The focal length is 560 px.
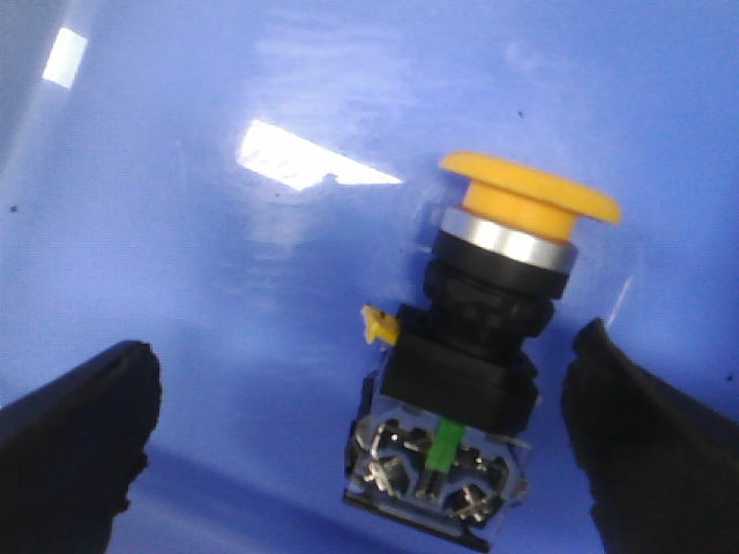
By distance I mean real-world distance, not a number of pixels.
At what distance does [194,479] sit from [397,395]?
0.223ft

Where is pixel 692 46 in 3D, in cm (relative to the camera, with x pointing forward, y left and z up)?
(13.6, -7.7, 4.9)

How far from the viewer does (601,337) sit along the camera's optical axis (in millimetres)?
98

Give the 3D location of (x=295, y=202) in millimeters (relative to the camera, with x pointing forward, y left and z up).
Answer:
(141, 19, 12)

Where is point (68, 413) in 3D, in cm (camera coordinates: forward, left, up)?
(7.4, 3.9, -2.1)

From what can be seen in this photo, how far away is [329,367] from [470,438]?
0.04 metres

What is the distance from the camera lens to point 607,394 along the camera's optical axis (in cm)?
9.1

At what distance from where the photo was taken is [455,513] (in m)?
0.12

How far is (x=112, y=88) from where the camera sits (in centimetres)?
14.0

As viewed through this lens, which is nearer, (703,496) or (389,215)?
(703,496)

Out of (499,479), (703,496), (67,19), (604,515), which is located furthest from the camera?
(67,19)

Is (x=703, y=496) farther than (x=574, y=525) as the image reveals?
No

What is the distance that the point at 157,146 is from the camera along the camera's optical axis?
14.1 cm

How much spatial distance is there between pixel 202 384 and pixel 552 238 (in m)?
0.09

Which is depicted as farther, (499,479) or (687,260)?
(687,260)

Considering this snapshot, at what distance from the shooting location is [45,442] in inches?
2.75

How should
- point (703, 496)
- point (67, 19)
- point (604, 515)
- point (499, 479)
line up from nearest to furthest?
point (703, 496), point (604, 515), point (499, 479), point (67, 19)

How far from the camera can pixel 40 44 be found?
0.14 metres

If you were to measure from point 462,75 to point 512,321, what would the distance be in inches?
2.49

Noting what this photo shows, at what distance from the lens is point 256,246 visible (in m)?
0.14

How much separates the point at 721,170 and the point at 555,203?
0.06 m

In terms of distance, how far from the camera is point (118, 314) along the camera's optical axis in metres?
0.14
